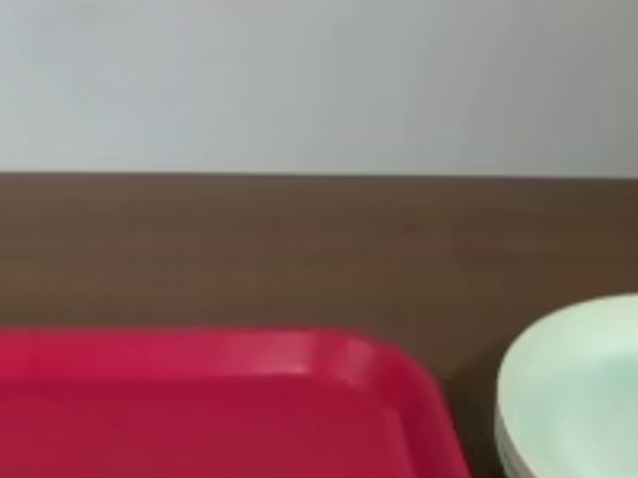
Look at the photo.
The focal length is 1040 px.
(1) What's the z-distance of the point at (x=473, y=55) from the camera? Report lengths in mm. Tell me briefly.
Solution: Along the camera's viewing axis, the point at (x=473, y=55) is 586 mm out.
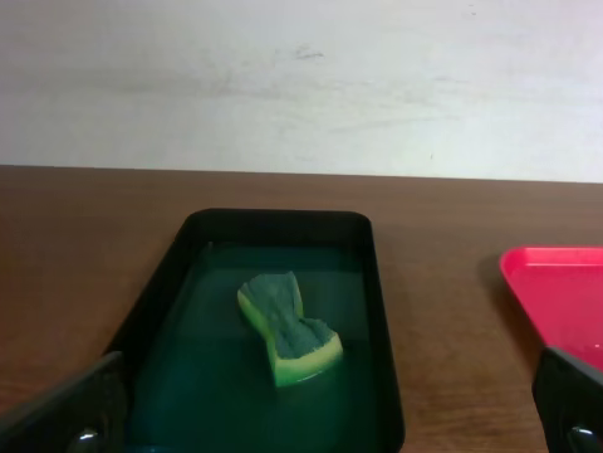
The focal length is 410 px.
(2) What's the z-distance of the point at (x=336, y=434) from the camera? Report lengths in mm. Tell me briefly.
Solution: Along the camera's viewing axis, the point at (x=336, y=434) is 257 mm out.
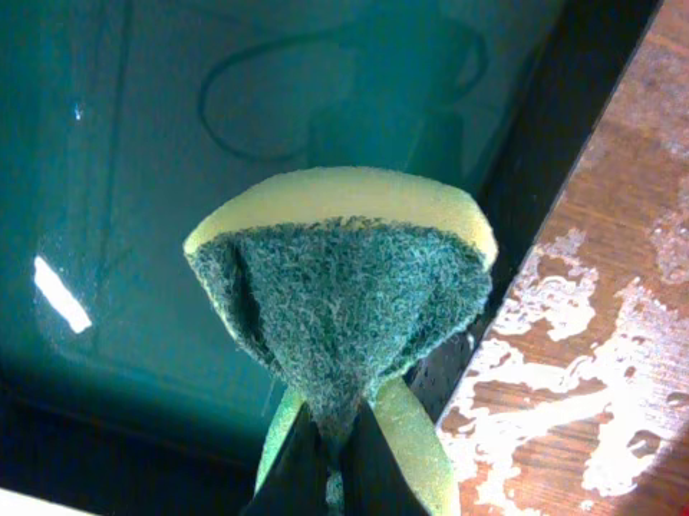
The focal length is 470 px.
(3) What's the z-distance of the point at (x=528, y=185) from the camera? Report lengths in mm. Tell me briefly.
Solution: Along the camera's viewing axis, the point at (x=528, y=185) is 131 mm out.
